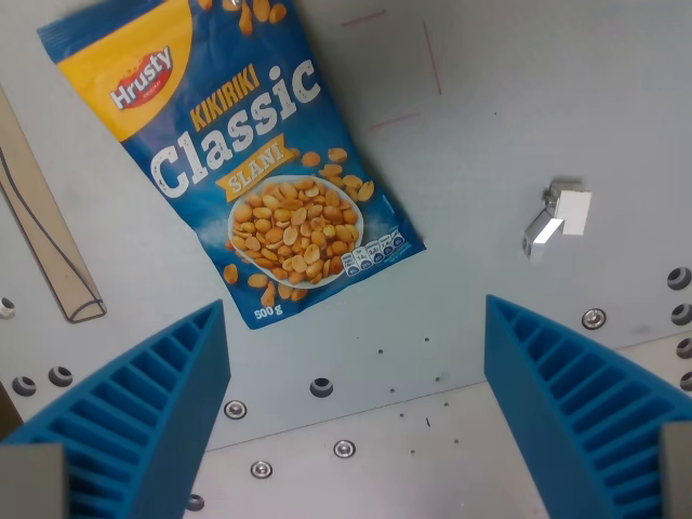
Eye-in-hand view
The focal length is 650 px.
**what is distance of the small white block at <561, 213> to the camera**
44.0 cm or so.

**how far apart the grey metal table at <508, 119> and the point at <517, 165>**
roughly 3.2 cm

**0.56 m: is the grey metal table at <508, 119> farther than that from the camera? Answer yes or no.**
No.

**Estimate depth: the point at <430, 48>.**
Estimated at 41.2 cm.

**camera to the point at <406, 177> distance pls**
Roughly 44.6 cm from the viewpoint.

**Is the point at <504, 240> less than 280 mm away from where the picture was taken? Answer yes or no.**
No.

